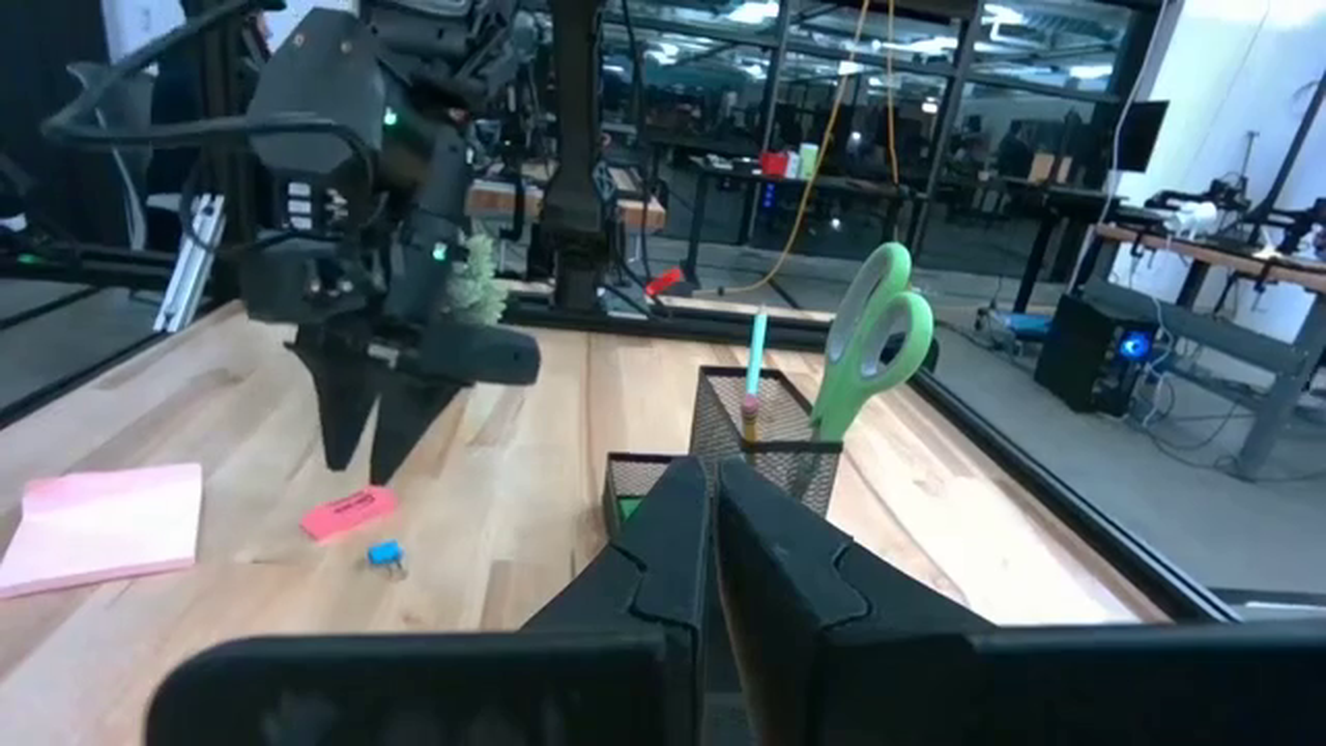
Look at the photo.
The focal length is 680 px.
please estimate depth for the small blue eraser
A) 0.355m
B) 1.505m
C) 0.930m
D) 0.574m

A

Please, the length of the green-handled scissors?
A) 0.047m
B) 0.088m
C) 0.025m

B

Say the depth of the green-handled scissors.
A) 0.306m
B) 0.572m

A

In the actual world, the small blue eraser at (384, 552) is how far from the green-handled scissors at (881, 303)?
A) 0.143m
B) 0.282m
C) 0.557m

B

